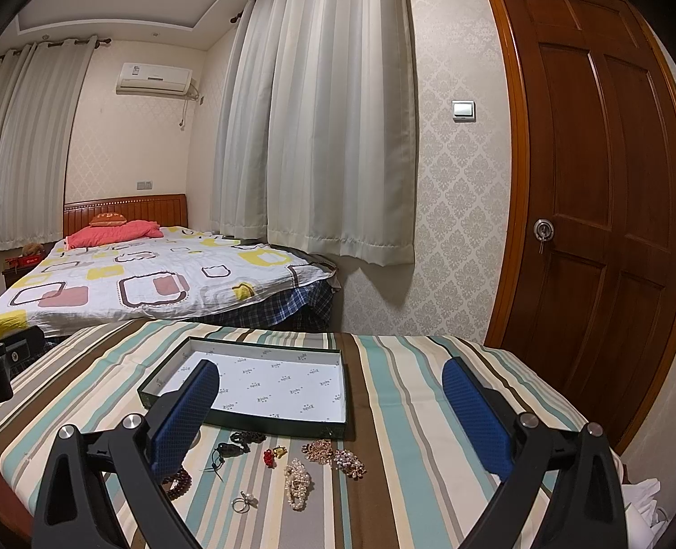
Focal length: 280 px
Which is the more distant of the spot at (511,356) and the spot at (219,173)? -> The spot at (219,173).
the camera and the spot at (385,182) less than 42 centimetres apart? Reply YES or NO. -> NO.
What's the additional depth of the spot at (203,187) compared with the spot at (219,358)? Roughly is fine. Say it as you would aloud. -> One hundred eighty-four centimetres.
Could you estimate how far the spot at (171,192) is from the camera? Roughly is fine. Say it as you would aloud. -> Two hundred fifty centimetres.
